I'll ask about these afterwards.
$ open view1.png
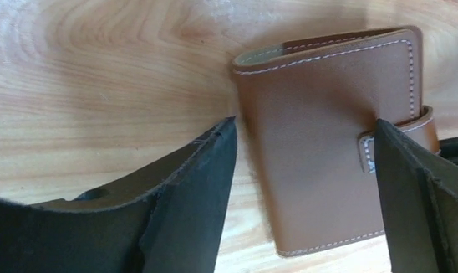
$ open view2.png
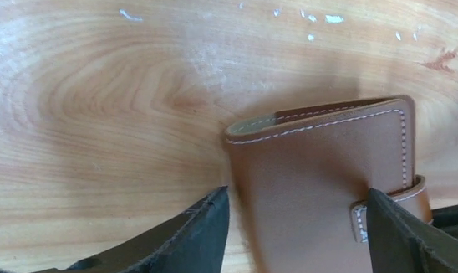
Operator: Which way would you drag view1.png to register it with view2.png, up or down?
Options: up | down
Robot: down
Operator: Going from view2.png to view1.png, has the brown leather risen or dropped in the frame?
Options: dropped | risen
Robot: risen
